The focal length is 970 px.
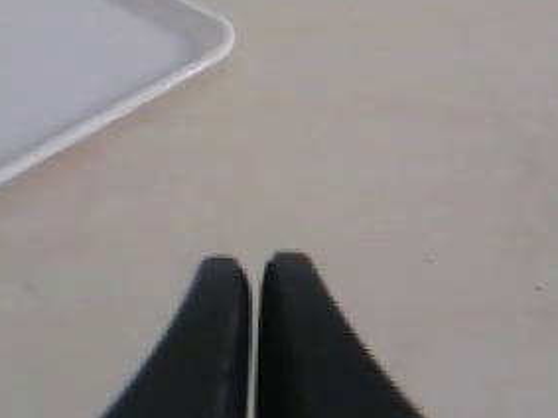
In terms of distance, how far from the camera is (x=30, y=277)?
0.402 m

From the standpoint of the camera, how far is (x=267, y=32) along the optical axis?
0.542 meters

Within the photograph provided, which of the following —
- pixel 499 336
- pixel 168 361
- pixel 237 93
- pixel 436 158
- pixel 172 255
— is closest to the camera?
pixel 168 361

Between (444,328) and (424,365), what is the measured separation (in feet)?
0.065

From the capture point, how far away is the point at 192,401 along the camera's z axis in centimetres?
8.6

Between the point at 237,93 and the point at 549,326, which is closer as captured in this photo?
the point at 549,326

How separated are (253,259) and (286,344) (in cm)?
30.8

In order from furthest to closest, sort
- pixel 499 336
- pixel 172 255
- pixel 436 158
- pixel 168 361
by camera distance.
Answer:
pixel 436 158, pixel 172 255, pixel 499 336, pixel 168 361

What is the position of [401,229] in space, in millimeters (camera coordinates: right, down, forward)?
(51, 8, 415)

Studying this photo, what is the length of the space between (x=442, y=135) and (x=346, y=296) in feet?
0.377

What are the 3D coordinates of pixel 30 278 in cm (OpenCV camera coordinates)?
(-10.1, 2.8, 40.1)

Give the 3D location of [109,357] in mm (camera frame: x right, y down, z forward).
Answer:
(-62, 54, 369)

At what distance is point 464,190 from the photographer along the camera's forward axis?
43.2 cm

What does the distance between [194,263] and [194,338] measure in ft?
1.017

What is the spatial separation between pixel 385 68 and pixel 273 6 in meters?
0.092

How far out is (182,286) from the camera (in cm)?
39.4

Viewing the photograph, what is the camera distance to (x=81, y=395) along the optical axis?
357mm

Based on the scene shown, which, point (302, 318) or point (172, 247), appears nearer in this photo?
point (302, 318)

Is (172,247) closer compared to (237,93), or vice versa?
(172,247)

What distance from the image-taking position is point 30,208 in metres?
0.433

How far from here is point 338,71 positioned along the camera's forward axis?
508 mm

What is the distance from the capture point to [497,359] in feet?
1.187

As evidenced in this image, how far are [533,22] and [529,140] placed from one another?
4.43 inches
